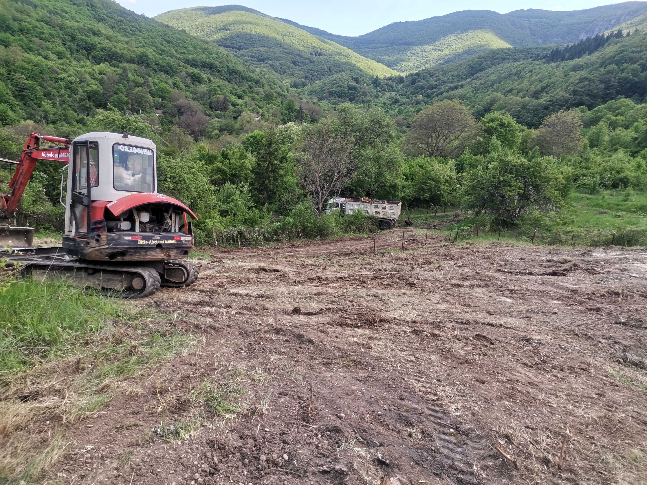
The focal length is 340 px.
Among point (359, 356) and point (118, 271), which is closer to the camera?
point (359, 356)

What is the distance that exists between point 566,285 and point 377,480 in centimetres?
853

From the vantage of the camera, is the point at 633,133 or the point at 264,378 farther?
the point at 633,133

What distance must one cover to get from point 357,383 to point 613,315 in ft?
19.5

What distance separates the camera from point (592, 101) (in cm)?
6588

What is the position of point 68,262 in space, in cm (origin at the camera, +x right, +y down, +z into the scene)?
(-525, 42, 695)

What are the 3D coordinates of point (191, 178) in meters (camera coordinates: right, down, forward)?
(-7.12, -3.46, 18.22)

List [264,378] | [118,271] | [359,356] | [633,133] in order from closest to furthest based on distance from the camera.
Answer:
1. [264,378]
2. [359,356]
3. [118,271]
4. [633,133]

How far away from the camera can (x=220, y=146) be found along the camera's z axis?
47312 millimetres

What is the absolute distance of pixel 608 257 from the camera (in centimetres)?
1158

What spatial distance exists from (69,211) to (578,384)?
9320mm

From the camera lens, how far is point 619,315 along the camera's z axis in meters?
6.55

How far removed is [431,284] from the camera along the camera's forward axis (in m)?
8.84

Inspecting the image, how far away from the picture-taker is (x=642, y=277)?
8914 mm

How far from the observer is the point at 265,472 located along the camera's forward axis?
96.9 inches

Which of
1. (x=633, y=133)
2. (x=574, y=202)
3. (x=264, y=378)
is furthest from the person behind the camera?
(x=633, y=133)

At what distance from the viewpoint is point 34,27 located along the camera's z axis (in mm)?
75375

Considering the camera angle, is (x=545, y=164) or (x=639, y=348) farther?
(x=545, y=164)

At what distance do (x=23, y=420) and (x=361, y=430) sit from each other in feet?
8.96

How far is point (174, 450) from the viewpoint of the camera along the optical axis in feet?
8.44

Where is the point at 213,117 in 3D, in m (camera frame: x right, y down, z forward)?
(-25.81, -29.54, 79.44)

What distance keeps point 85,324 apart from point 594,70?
100822mm

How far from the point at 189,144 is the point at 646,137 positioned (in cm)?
5753
